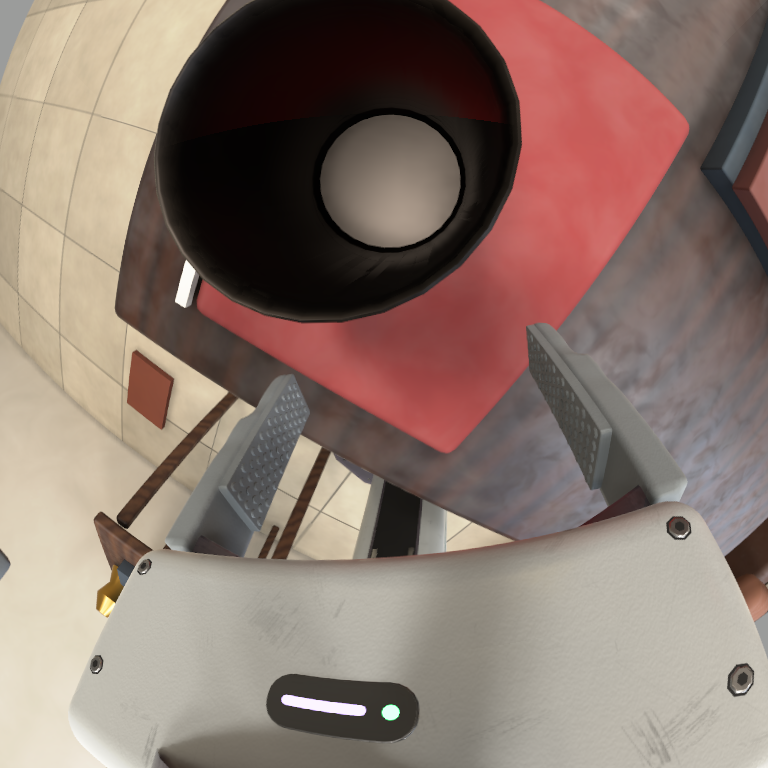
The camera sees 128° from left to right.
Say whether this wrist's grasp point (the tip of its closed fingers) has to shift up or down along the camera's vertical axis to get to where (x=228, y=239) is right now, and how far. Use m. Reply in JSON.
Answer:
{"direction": "up", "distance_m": 0.043}

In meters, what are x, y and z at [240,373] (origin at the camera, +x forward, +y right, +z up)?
(0.295, -0.131, 0.010)

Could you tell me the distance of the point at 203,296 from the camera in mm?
239

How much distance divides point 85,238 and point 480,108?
5.850 feet

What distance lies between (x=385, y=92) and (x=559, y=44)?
129 mm

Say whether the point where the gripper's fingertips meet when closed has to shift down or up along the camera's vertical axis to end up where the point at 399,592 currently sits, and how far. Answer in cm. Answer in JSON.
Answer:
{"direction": "down", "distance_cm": 3.3}

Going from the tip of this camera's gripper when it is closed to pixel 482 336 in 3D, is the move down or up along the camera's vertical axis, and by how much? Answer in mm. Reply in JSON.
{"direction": "up", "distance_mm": 27}

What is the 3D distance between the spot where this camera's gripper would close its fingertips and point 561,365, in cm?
6.5

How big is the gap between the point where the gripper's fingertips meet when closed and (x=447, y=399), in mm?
112

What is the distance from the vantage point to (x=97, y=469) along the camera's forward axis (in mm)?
1392

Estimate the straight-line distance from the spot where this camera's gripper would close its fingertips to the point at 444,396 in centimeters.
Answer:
11.1

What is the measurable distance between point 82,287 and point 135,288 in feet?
5.10

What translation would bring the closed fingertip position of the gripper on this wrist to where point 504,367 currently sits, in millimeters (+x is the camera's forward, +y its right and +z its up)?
(86, 74, 6)

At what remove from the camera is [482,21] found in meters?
0.12

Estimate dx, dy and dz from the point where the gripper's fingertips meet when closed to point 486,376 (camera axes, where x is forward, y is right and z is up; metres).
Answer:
(0.092, 0.062, 0.000)

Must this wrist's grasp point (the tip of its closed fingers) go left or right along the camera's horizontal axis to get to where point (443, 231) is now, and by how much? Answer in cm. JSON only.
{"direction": "right", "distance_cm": 2.4}

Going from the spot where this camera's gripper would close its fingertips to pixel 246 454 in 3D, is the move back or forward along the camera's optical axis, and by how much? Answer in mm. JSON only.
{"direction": "back", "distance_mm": 41}

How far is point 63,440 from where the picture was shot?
1347 mm

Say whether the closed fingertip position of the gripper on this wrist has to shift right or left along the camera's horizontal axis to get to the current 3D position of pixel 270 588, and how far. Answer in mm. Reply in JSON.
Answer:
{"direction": "left", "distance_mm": 29}

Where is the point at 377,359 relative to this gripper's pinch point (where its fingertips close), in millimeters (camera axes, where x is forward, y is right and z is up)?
(98, -16, 12)
